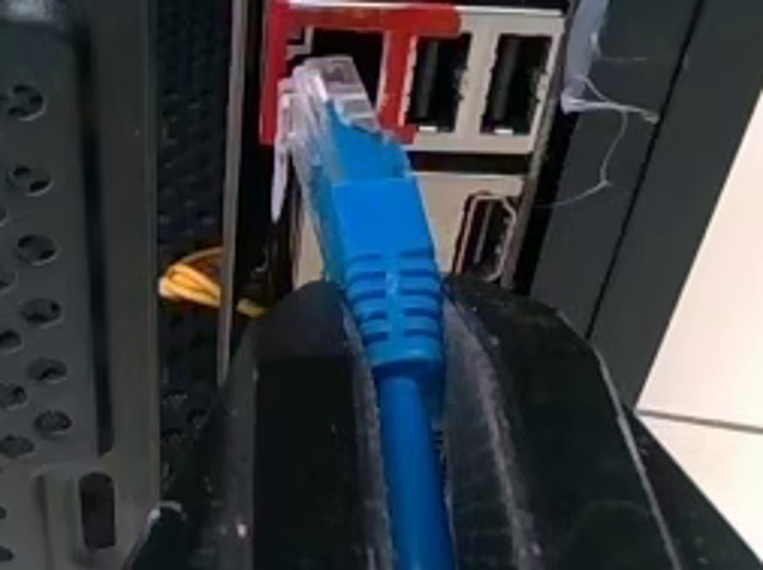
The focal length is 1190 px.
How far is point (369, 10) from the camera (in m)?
0.127
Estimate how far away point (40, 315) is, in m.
0.153
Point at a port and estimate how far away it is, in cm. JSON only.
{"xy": [520, 58], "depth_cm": 13.1}
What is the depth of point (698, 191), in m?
0.144
